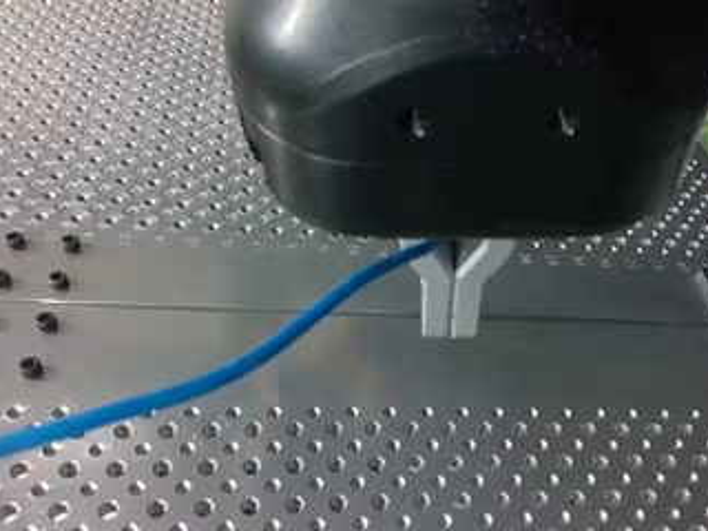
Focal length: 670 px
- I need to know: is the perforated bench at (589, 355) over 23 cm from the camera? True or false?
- true
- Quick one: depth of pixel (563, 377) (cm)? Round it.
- 38 cm, roughly.
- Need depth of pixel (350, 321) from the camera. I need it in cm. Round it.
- That's 40 cm.
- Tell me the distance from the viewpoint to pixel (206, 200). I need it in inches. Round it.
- About 18 in from the camera.
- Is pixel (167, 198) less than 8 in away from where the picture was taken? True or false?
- false
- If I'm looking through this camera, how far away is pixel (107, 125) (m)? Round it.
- Depth: 0.50 m.
